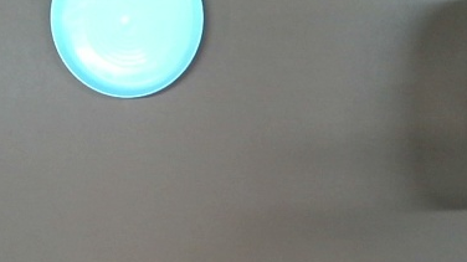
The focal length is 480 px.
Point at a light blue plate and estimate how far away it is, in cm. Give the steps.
Pixel: (128, 10)
Edge pixels: (51, 18), (203, 18)
Apparent size = 203 - 51 = 152 px
Actual size: about 18.3 cm
Depth = focal length * actual size / apparent size = 480 * 18.3 / 152 = 57.8 cm
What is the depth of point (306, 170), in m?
0.61
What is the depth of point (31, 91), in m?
0.61
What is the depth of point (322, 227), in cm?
62.7
